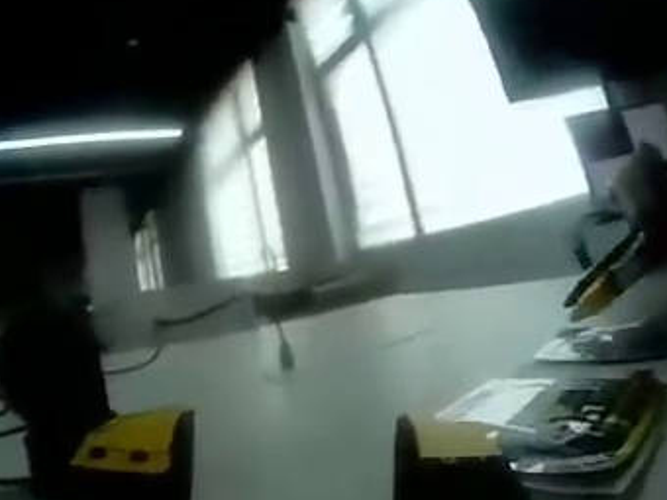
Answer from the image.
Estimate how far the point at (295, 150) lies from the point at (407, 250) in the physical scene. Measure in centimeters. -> About 114.5 centimeters.
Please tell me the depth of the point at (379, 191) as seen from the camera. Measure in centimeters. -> About 226.3 centimeters.
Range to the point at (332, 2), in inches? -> About 88.0 inches.
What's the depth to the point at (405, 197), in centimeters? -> About 212.7 centimeters.
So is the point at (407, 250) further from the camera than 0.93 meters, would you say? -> Yes.
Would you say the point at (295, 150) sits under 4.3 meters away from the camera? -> Yes.
